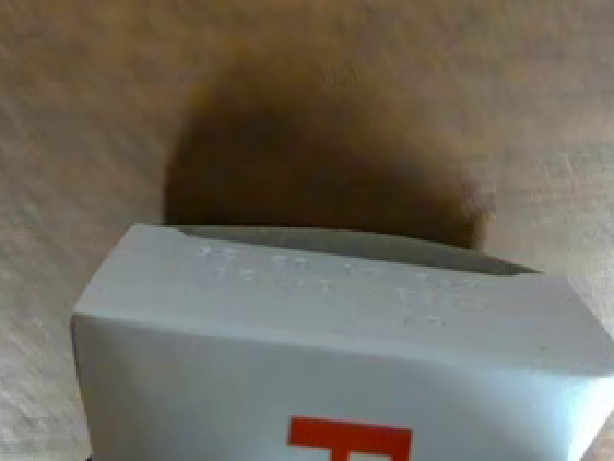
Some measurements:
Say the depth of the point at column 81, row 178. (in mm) Around 88 mm
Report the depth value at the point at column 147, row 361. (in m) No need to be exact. Around 0.06 m
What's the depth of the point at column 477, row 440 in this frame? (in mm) Around 62 mm
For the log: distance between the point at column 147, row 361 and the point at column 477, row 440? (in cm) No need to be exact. Around 3 cm
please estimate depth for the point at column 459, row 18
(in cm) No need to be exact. Around 8 cm
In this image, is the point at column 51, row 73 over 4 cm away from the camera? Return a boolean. True
